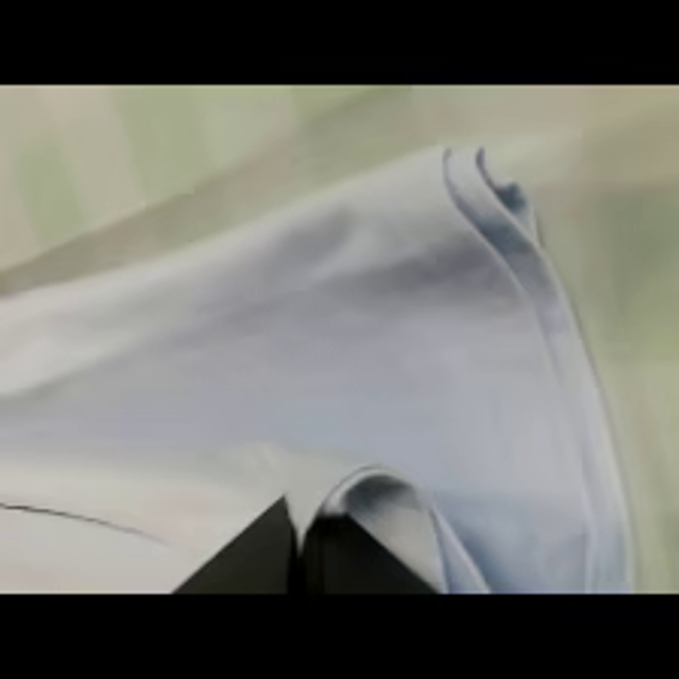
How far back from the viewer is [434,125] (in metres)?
0.185

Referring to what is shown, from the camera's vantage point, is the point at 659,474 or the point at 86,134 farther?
the point at 86,134

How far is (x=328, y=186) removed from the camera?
0.210 m

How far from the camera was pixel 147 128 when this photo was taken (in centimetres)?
25.3

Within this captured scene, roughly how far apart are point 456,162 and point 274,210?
0.065 meters

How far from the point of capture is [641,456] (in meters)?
0.181

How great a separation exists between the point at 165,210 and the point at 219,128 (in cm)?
4.2

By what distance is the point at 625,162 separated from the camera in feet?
0.525

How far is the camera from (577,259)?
0.174 metres

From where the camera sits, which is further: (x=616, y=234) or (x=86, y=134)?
(x=86, y=134)

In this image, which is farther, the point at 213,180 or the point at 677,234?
the point at 213,180

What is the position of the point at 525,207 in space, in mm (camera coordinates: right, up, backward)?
(59, 43, -178)

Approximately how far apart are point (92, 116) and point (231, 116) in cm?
7.2

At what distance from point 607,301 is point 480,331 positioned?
35mm

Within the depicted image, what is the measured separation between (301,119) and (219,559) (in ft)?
0.440

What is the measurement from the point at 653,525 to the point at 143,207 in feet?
0.663

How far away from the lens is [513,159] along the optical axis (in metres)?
0.175

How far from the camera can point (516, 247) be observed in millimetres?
182

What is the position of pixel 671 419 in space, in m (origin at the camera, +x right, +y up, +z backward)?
(0.094, -0.011, -0.174)

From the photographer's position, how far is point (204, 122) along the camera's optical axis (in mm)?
235

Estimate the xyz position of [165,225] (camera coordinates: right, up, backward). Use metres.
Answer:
(-0.049, 0.057, -0.262)
